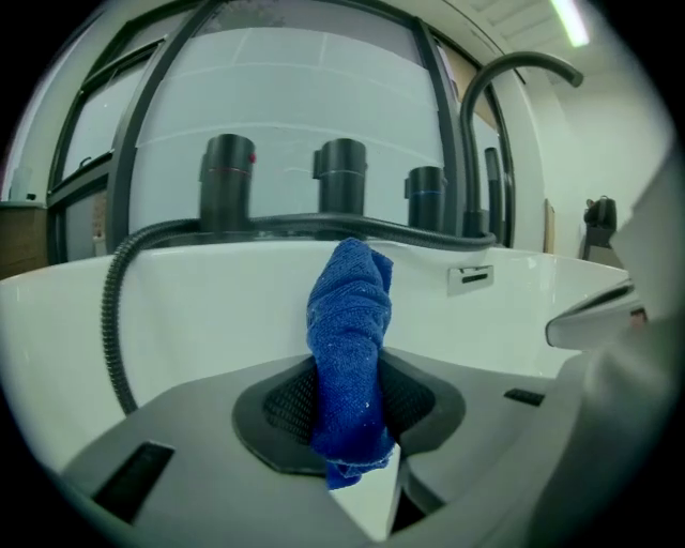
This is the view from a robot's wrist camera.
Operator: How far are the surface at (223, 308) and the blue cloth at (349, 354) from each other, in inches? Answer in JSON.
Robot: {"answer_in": 3.1}
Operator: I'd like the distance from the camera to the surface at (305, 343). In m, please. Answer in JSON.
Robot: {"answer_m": 0.099}
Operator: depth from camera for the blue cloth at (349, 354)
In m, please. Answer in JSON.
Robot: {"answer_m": 0.083}
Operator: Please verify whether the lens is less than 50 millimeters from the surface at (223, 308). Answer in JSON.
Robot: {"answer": false}
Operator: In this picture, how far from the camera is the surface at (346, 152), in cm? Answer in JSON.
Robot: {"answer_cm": 10.8}
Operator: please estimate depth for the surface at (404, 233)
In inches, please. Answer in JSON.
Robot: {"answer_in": 4.2}
